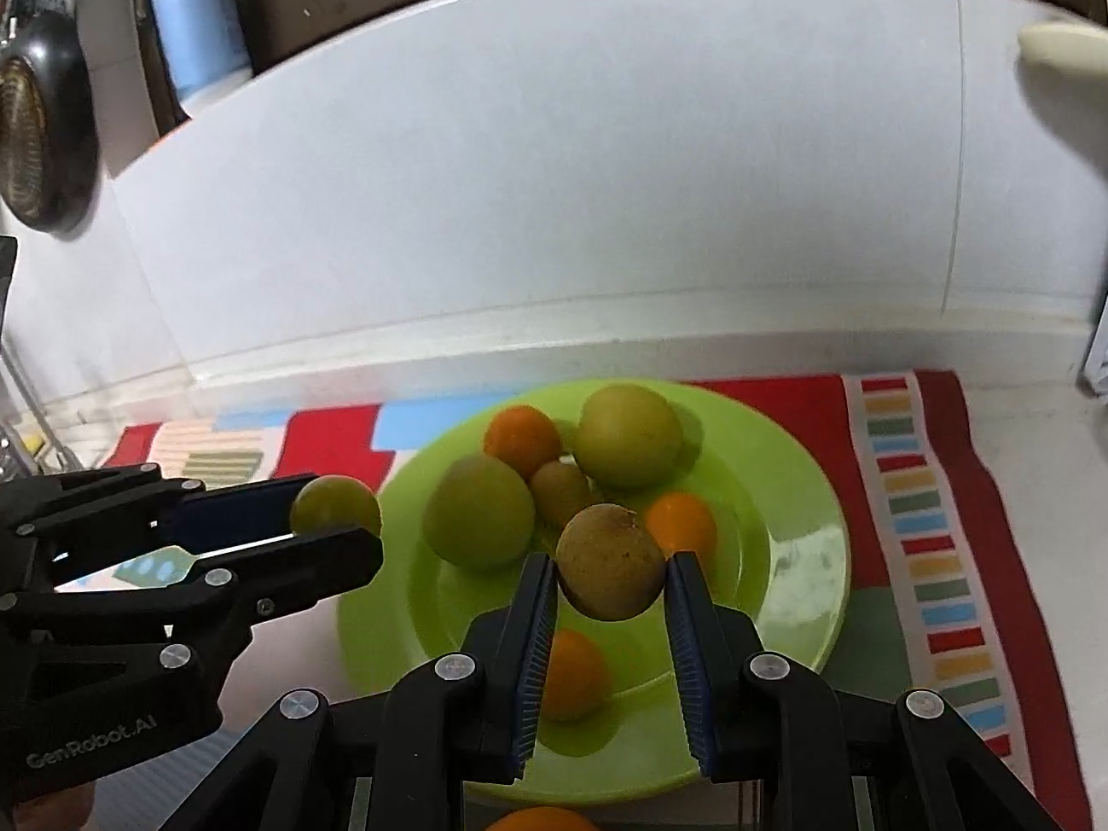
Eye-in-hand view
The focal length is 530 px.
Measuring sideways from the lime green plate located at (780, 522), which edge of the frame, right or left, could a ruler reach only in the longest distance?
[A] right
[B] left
B
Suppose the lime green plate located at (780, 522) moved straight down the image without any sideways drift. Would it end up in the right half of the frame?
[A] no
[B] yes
B
